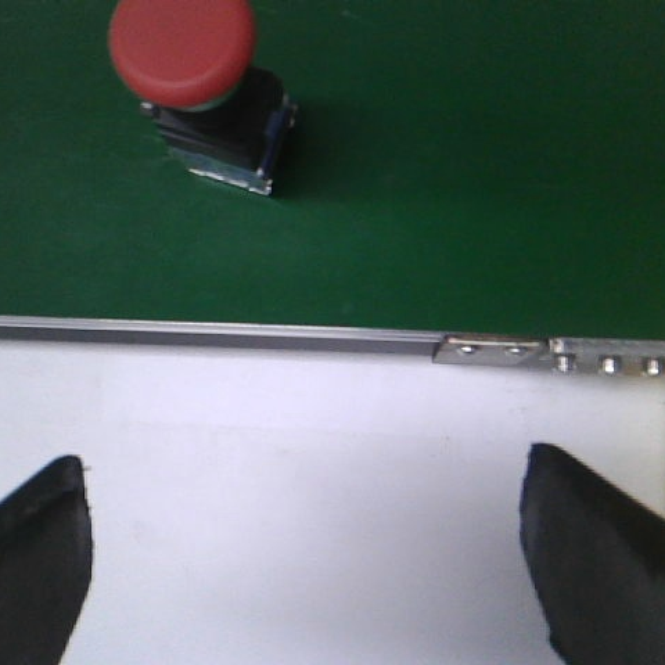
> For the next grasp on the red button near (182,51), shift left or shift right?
Left for the red button near (182,51).
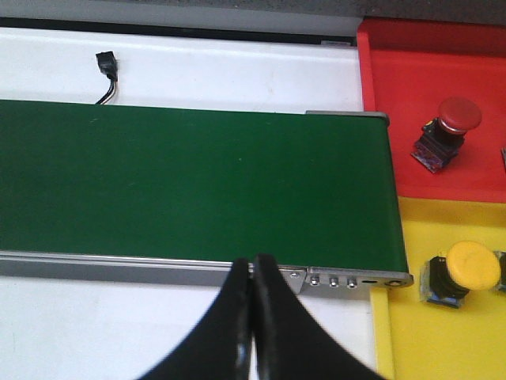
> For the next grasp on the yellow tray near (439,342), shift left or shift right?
Right for the yellow tray near (439,342).
